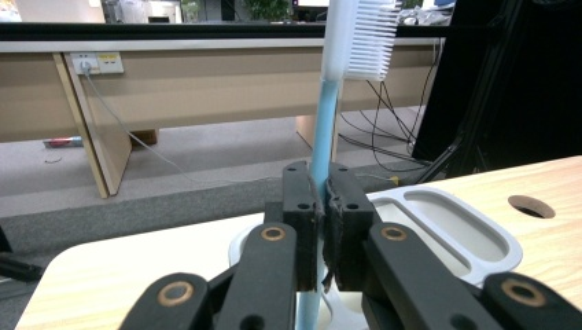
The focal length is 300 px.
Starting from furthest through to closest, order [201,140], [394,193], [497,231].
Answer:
1. [201,140]
2. [394,193]
3. [497,231]

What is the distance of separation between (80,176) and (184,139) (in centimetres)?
66.4

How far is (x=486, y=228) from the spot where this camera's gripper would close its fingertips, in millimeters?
123

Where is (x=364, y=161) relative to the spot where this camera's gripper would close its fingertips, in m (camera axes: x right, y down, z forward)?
(0.436, -0.031, 1.695)

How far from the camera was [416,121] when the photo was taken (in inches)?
69.98

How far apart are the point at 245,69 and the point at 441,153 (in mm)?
1026

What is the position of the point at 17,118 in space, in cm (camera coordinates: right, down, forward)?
(-109.3, -18.5, 118.1)

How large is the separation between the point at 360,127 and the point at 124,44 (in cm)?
157.7

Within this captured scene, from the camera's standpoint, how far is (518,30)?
1.067 m

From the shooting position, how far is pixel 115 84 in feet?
4.058

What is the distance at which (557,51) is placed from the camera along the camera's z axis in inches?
39.61

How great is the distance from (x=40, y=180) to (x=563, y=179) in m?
2.103

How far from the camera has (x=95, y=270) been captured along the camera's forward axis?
0.898ft

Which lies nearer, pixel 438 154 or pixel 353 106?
pixel 438 154

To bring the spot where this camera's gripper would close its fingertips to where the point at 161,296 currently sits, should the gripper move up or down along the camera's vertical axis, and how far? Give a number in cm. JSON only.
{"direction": "down", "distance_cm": 1.6}

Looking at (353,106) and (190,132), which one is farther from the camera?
(190,132)

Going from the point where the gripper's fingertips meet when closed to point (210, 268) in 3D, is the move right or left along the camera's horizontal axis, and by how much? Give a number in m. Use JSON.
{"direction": "left", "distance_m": 0.085}

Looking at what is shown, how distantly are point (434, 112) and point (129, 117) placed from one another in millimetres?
1371

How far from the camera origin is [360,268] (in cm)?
8.3

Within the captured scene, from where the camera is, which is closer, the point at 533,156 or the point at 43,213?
the point at 533,156

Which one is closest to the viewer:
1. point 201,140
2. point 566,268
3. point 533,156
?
point 566,268

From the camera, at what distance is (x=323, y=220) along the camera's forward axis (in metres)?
0.089

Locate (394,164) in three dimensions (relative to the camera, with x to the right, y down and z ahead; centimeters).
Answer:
(62.3, -0.7, 178.9)

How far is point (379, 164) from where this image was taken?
1789mm

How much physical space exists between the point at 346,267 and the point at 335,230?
0.035 ft

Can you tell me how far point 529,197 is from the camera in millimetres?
403

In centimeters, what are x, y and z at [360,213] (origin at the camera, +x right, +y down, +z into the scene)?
(1.8, 1.3, 7.9)
